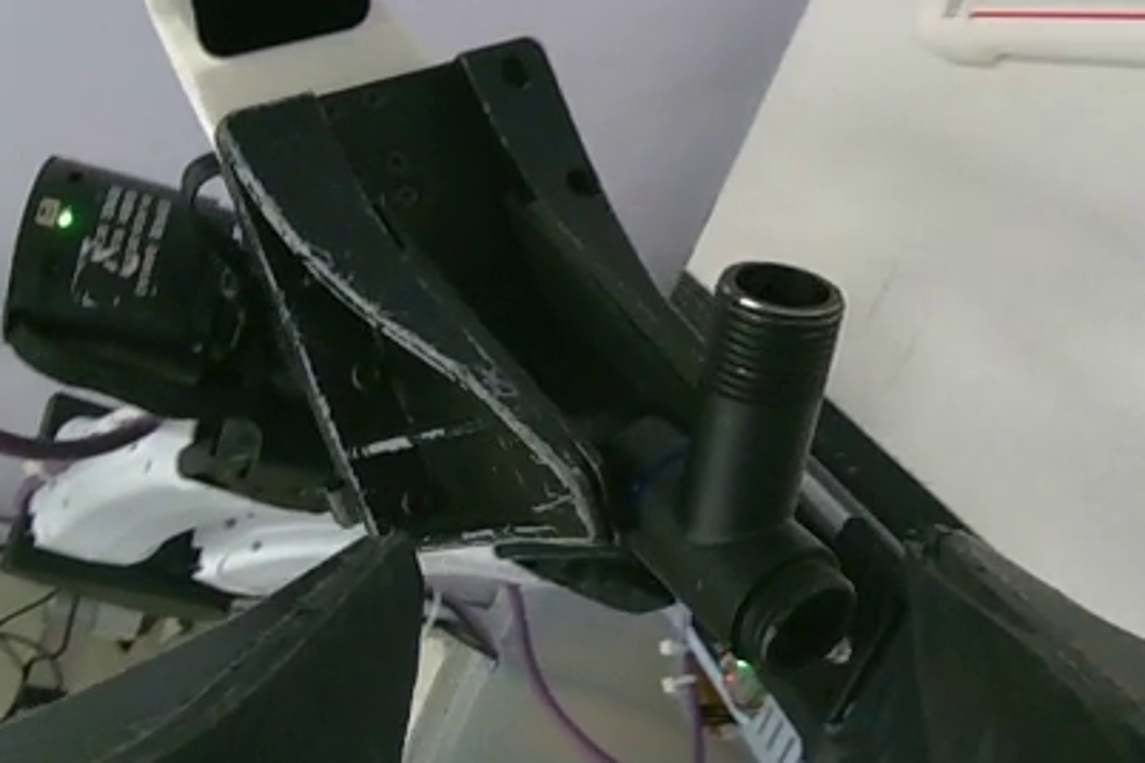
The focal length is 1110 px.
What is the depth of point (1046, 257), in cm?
47.5
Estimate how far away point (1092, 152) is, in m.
0.466
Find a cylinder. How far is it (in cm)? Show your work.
Location: (776, 317)
Opposite edges: (737, 537), (786, 265)
Apparent size = √((786 - 737)² + (537 - 265)²) = 276 px
Real size ≈ 4.4 cm
Depth = focal length × real size / apparent size = 1110 × 4.4 / 276 = 17.7 cm
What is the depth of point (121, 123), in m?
0.650
